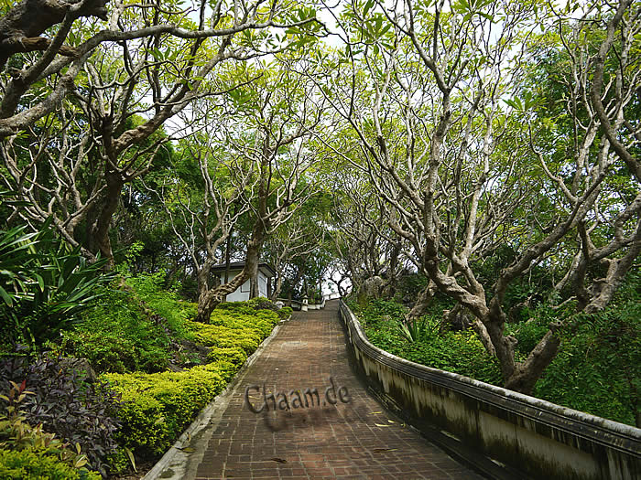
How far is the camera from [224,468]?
461 cm

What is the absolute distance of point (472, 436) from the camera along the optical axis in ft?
15.5

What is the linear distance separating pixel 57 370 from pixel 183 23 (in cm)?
639

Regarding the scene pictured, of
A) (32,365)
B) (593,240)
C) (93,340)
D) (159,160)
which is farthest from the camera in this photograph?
(159,160)

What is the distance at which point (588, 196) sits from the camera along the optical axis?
16.8ft

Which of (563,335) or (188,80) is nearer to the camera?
(563,335)

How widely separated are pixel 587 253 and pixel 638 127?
182 centimetres

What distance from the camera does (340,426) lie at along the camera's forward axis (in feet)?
20.6

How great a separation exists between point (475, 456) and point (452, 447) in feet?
1.53

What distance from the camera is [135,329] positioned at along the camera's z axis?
6.85m

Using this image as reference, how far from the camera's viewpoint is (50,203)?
10.0 m

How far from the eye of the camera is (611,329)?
399 cm

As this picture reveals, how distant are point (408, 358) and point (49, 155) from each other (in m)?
8.75

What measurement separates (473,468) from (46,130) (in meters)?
9.57

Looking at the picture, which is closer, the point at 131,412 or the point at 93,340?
the point at 131,412

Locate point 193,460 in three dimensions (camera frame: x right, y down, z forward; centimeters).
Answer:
(-147, 256, 486)

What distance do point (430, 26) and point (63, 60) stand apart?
6.71 meters

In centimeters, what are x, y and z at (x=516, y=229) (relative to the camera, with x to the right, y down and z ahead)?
(692, -39, 1480)

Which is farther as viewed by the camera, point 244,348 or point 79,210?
point 244,348

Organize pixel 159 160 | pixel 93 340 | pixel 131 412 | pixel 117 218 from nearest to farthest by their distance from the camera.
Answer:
pixel 131 412 < pixel 93 340 < pixel 159 160 < pixel 117 218

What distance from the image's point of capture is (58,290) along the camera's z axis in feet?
15.3

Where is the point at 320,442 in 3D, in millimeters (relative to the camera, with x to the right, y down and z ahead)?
(-6, 2679, 5516)

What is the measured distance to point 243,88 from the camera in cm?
1090
